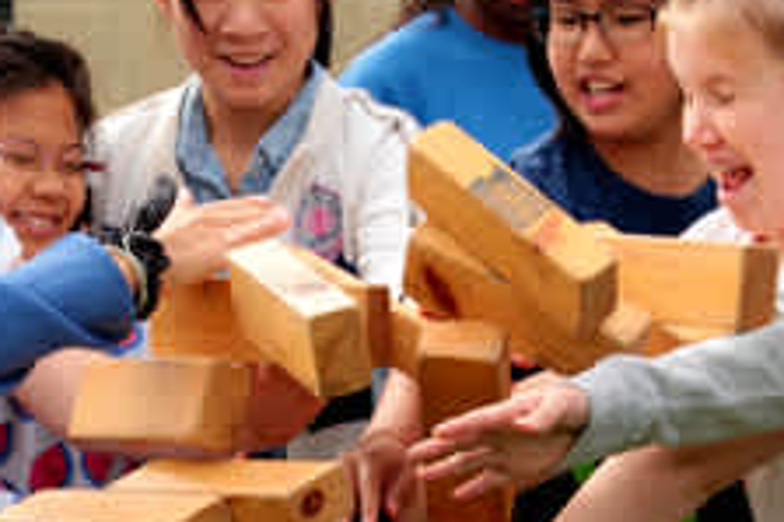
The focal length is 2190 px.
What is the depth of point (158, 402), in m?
2.656
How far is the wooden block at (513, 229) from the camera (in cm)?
256.1
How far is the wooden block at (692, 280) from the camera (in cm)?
267.7
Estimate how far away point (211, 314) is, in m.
2.738
